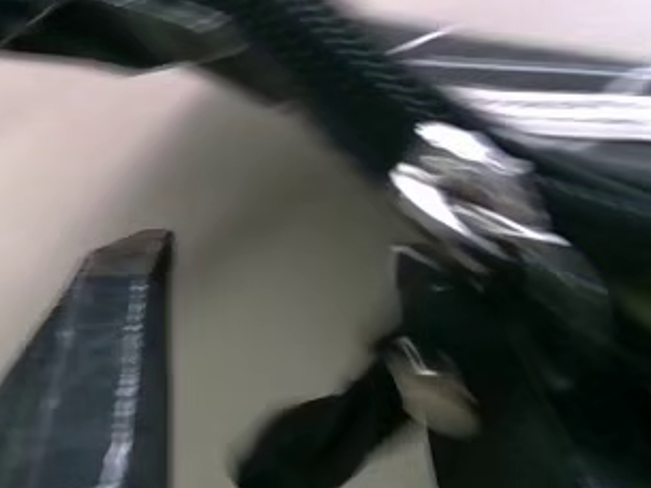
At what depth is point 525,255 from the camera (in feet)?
0.239

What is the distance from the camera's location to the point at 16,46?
130 mm

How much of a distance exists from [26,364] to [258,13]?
37mm

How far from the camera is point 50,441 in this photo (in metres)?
0.061

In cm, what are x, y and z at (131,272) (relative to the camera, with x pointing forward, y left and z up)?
(7.9, 1.8, -0.3)

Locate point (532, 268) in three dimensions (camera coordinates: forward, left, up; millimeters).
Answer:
(73, -17, -2)

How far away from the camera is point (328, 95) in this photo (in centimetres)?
7.5

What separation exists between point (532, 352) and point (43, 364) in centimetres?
4.0

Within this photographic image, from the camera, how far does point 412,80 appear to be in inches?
2.98

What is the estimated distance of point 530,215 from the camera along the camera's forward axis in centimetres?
7.3

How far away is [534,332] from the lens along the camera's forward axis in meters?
0.075

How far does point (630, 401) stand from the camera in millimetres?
72

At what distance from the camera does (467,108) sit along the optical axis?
0.076m

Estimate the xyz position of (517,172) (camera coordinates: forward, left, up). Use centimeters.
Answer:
(7.3, -1.6, 0.6)
